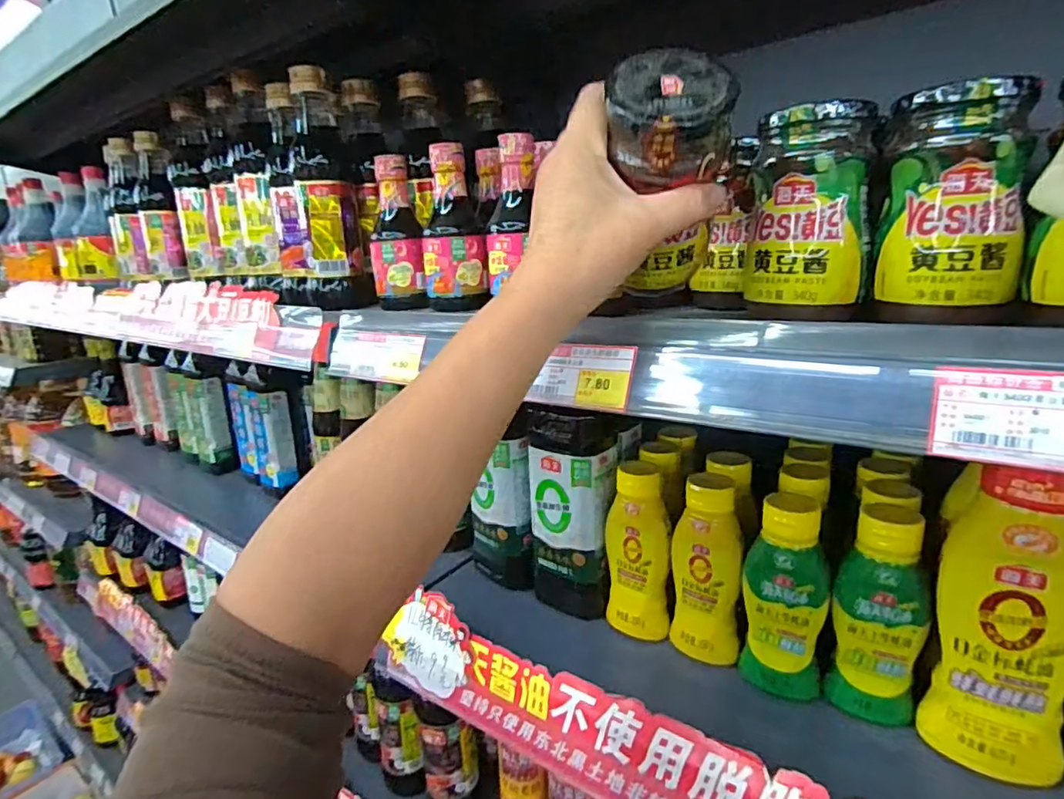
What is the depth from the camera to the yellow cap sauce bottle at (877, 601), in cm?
41.8
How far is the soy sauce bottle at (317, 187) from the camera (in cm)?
61.2
